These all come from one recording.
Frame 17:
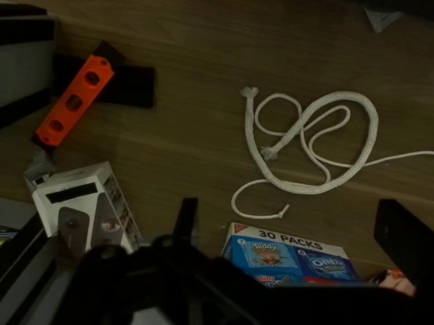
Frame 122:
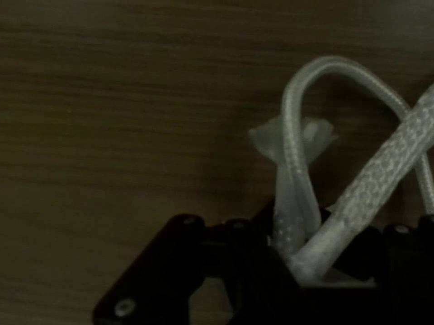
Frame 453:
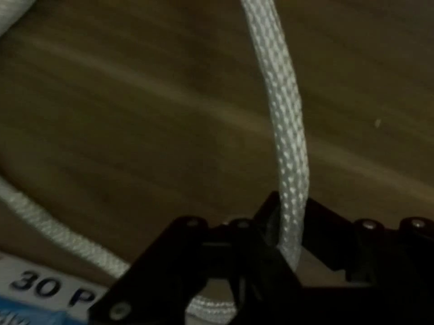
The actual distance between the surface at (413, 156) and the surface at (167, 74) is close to 0.17 metres.
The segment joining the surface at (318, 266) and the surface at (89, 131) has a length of 0.20 metres.
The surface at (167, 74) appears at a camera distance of 0.21 metres.
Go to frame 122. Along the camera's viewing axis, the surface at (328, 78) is 0.15 metres out.
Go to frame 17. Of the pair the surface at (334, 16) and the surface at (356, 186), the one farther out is the surface at (356, 186).
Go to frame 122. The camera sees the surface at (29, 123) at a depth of 0.17 metres.
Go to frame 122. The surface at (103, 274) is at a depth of 0.18 metres.
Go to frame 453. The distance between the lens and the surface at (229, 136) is 0.22 metres.
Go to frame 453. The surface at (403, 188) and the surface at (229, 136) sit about 0.12 metres from each other.
